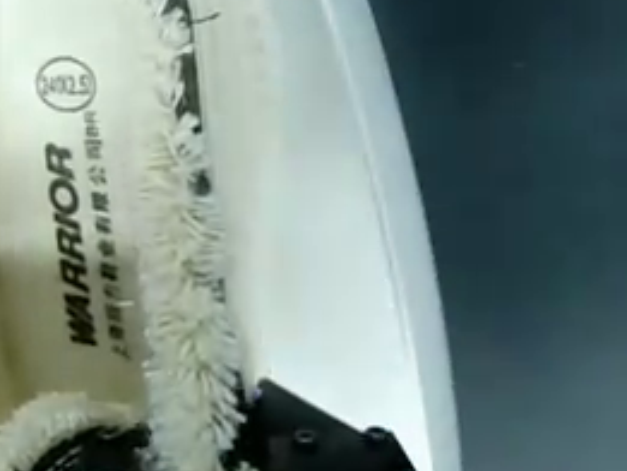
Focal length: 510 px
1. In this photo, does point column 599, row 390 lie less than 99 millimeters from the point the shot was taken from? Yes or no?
No.
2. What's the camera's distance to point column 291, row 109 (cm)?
10.7
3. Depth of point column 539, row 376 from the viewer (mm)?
232
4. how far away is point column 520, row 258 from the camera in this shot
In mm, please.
230
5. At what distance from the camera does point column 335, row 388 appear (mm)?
113
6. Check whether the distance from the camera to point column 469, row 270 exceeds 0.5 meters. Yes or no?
No.
